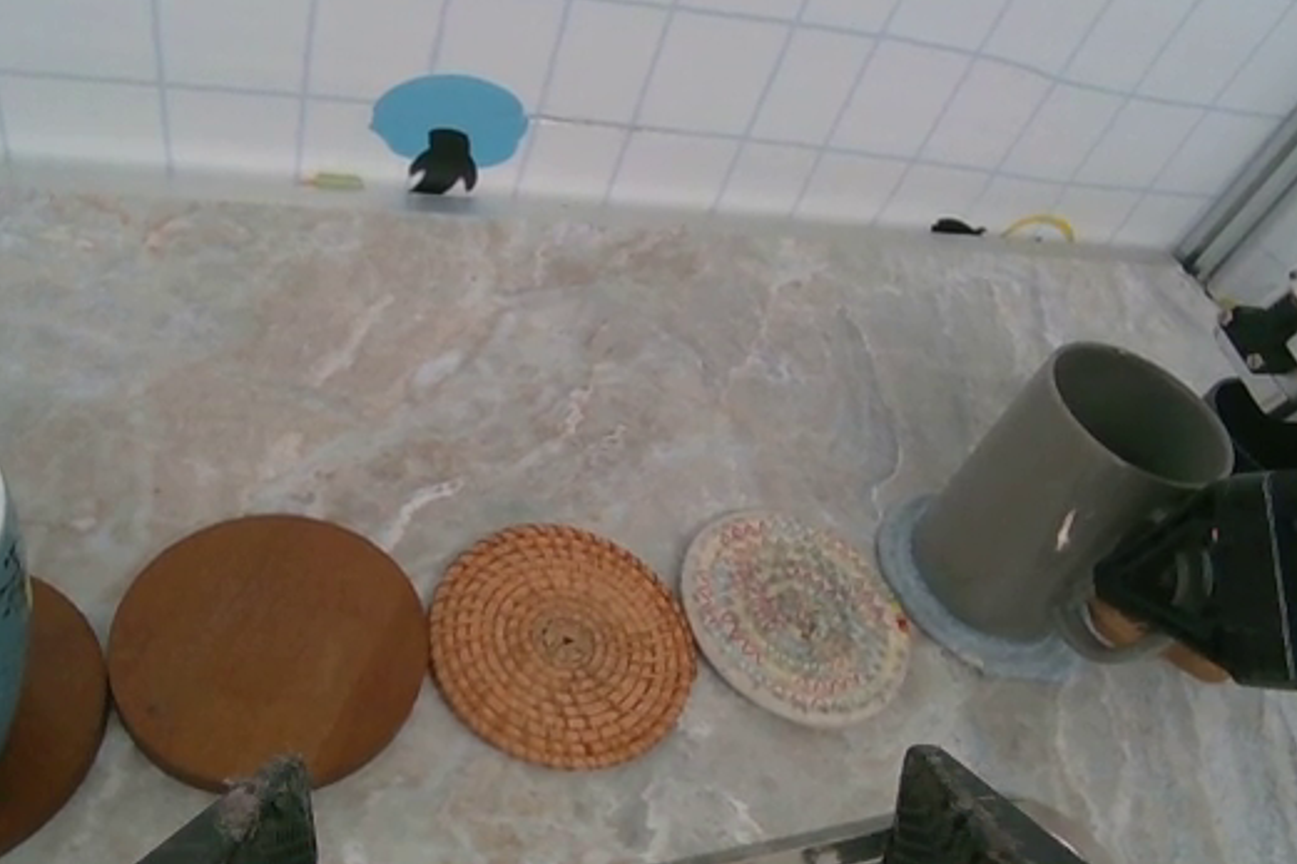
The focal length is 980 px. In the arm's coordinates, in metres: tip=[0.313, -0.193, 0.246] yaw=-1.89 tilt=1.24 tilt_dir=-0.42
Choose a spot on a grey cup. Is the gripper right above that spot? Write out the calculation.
Grey cup: pixel (1066, 491)
Going straight down, the gripper lands: below the picture
Error right in the picture ~ 0.229 m
Error up in the picture ~ 0.209 m
Picture right, in the arm's axes = (cos(yaw), sin(yaw)) = (cos(-1.89), sin(-1.89)) = (-0.314, -0.949)
Picture up, in the arm's axes = (-sin(yaw), cos(yaw)) = (0.949, -0.314)
Move = error right * picture right + error up * picture up = 0.229 * (-0.314, -0.949) + 0.209 * (0.949, -0.314) = (0.126, -0.283) m
Target = tip + move = (0.313, -0.193) + (0.126, -0.283) = (0.439, -0.476) m
Length of the move = sqrt(0.126**2 + (-0.283)**2) = 0.310 m
Lined up (within 0.02 m)? 0.310 >= 0.02, so no
